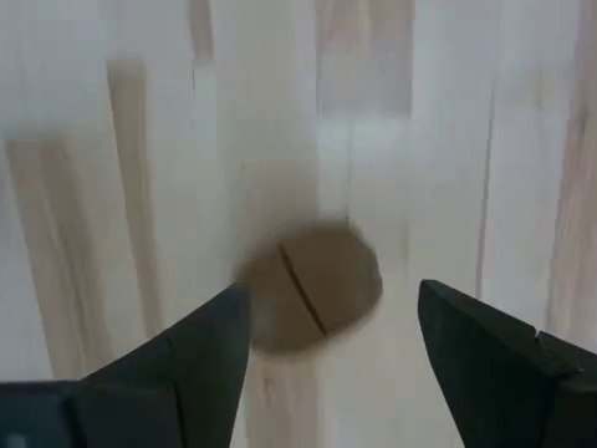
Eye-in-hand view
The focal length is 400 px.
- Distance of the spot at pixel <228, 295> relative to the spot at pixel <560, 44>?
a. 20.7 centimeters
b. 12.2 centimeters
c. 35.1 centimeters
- a
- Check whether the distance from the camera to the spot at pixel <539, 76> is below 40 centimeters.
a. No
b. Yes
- b
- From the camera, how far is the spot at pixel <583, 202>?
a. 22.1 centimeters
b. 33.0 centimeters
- a
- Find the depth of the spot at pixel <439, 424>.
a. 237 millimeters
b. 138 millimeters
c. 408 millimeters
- a
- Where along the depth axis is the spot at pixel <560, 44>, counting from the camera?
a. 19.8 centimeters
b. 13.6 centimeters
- a
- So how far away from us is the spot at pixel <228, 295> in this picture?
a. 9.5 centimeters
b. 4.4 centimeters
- a
